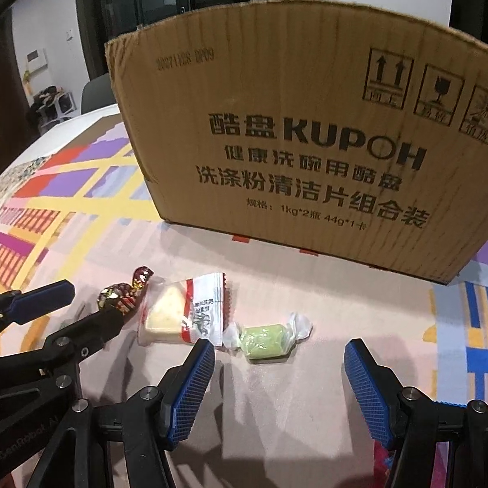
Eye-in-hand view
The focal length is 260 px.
1. Would the horizontal pixel coordinate of the centre be smaller than that of the tall cardboard box at (x=363, y=134)?
yes
2. Would panning the wrist camera slightly right bring the tall cardboard box at (x=363, y=134) nearer the image centre?
yes
